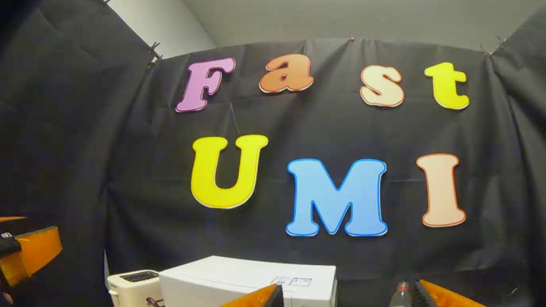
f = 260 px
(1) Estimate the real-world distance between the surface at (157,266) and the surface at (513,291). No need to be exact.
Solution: 146 cm.
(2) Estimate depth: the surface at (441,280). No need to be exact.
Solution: 61 cm.
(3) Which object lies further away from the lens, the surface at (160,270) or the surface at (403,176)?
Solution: The surface at (160,270).
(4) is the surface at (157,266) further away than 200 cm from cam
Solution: Nope.
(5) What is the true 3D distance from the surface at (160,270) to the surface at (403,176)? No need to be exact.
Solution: 110 cm.
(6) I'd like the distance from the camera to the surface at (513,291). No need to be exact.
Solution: 45 cm.
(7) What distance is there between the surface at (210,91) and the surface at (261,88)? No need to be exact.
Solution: 26 cm.
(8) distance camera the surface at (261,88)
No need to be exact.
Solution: 108 cm.
